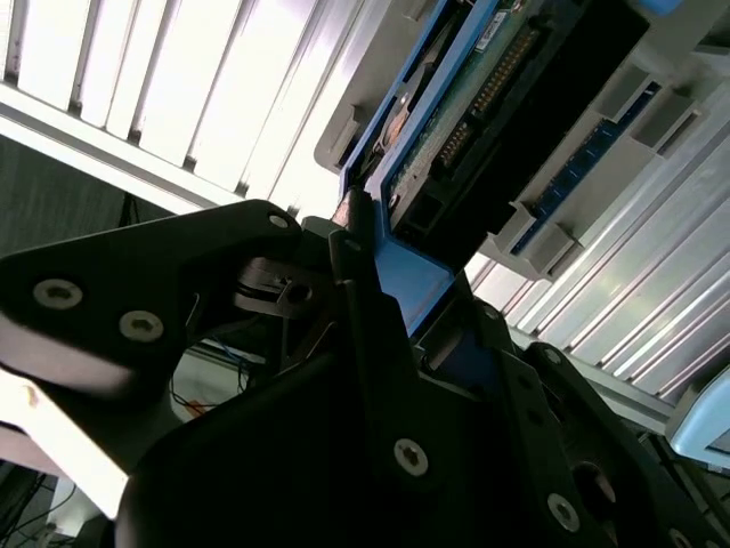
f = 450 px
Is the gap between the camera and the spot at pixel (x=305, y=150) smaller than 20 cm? no
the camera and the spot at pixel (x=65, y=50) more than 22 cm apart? yes
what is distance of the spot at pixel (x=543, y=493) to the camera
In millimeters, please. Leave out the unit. 69
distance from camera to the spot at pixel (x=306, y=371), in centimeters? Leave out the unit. 7.9
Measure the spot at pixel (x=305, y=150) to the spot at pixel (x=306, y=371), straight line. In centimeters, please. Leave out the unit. 26.1
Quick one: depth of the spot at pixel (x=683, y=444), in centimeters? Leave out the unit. 41.8
